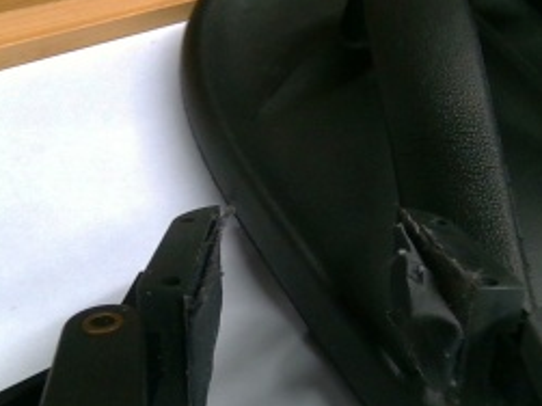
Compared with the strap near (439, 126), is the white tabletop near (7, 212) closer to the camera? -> No
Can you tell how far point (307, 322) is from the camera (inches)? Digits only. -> 5.3
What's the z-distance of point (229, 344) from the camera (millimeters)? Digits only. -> 135
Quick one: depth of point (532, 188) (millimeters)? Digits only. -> 183
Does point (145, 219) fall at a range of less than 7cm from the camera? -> No
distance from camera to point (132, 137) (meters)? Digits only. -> 0.173
